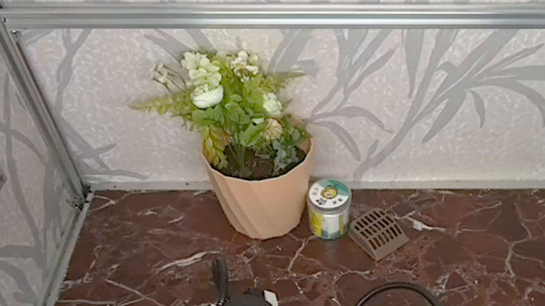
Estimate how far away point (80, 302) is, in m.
1.056
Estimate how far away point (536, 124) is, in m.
1.162
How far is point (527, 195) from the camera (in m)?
1.223
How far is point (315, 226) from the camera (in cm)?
112.7
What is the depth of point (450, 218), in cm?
118.6
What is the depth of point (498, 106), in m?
1.132
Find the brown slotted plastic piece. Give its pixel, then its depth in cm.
(378, 233), 112.4 cm
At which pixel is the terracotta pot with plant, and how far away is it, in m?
(257, 156), 1.059 m
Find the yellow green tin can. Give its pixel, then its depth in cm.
(329, 200), 109.2 cm
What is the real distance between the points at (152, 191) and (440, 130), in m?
0.608
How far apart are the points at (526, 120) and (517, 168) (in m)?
0.126
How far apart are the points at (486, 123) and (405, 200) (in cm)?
22.2
